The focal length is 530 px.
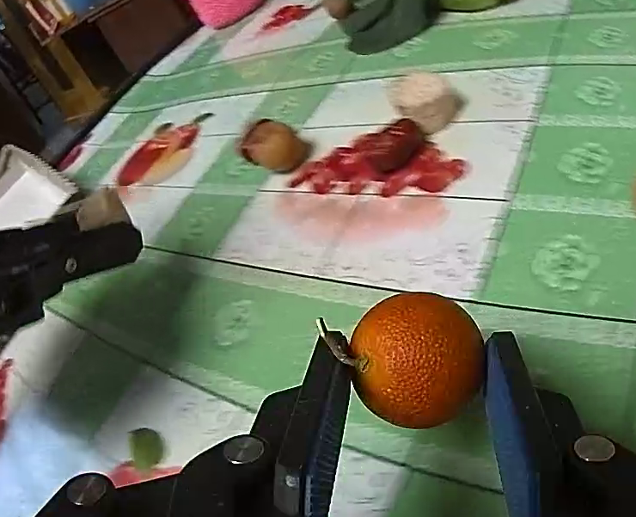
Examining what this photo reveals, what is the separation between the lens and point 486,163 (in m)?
0.214

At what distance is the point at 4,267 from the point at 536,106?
22.9 centimetres

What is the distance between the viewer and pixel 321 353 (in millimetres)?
115

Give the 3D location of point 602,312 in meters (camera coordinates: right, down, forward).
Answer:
(0.088, 0.018, 0.147)

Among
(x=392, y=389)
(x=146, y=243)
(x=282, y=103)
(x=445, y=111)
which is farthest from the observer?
(x=282, y=103)

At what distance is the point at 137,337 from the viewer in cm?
24.7

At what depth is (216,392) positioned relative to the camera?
0.201 m

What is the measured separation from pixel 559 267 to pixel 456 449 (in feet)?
0.231

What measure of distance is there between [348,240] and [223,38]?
37.9cm

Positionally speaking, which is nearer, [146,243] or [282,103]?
[146,243]

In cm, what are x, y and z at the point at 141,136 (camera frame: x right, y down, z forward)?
(-15.2, -9.9, 42.3)

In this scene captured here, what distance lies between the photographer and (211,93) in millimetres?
411

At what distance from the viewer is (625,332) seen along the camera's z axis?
5.50 inches

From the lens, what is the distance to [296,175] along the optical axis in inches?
10.78

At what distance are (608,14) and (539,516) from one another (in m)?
0.286

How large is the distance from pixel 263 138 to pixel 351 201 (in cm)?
6.3

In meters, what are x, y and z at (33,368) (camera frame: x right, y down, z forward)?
(-0.168, 0.066, 0.274)

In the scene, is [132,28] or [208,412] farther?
[132,28]

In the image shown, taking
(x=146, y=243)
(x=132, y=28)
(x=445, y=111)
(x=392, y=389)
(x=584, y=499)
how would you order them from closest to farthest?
(x=584, y=499) < (x=392, y=389) < (x=445, y=111) < (x=146, y=243) < (x=132, y=28)

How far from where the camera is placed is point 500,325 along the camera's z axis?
6.44 inches

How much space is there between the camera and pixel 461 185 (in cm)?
21.2

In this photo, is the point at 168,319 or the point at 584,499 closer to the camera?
the point at 584,499

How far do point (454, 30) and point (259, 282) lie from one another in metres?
0.200
